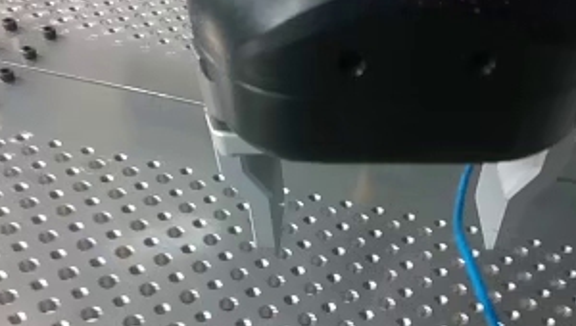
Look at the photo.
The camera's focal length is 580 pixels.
At what distance from the camera does the perforated table at (x=72, y=325) appear?
roughly 276 mm
How much distance separates the camera from the spot at pixel (x=204, y=167)?
roughly 369 mm
What's the range from the camera to the spot at pixel (x=35, y=41)?
roughly 452 mm
Give the depth of the spot at pixel (x=171, y=123) relative to the camera.
roughly 398 mm
What's the range from the camera to the spot at pixel (x=329, y=256)?
roughly 324 mm
Along the viewing direction, how far away is the spot at pixel (x=133, y=321)?
roughly 284 mm
